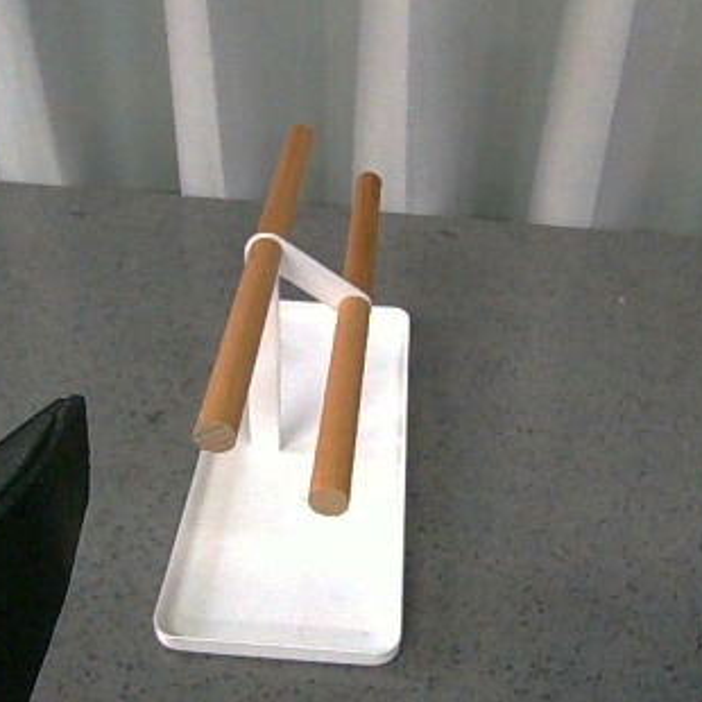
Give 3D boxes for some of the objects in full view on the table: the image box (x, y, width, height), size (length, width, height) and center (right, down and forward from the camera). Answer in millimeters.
1. white stand with wooden bars: [154, 125, 256, 539]; [253, 107, 141]; [-22, 3, 453] mm

